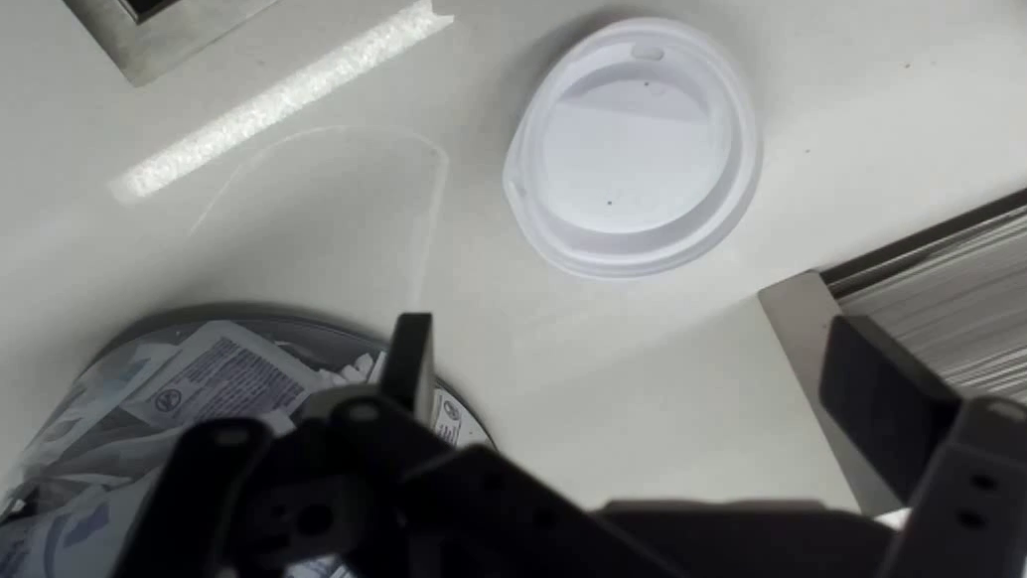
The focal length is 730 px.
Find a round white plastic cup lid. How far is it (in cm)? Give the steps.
Pixel: (634, 152)
Edge pixels: (508, 204), (749, 100)
Apparent size = √((749 - 508)² + (204 - 100)²) = 262 px
True size ≈ 9.3 cm
Distance = focal length · true size / apparent size = 730 · 9.3 / 262 = 25.9 cm
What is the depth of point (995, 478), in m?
0.092
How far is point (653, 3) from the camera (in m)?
0.237
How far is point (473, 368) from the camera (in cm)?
32.3
